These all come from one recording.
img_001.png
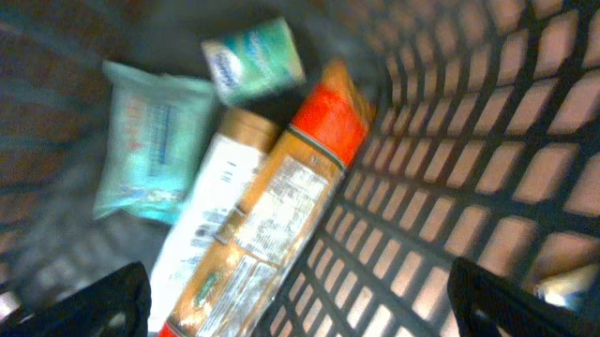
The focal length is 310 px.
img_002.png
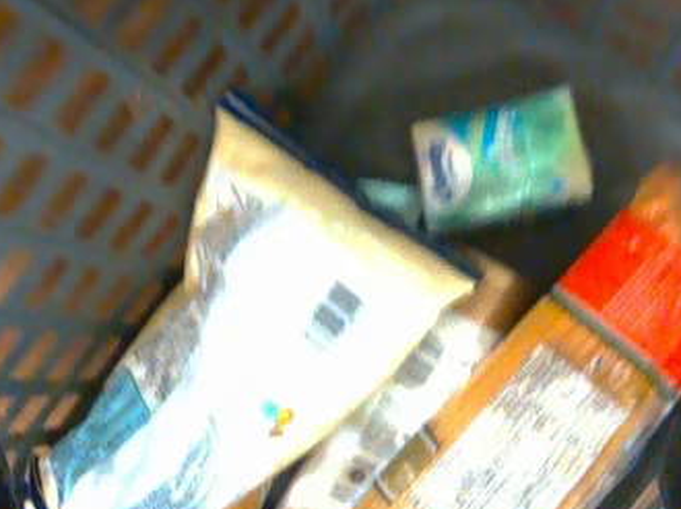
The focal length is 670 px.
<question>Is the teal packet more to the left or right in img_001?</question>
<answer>Left</answer>
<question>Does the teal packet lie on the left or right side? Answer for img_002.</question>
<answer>Right</answer>
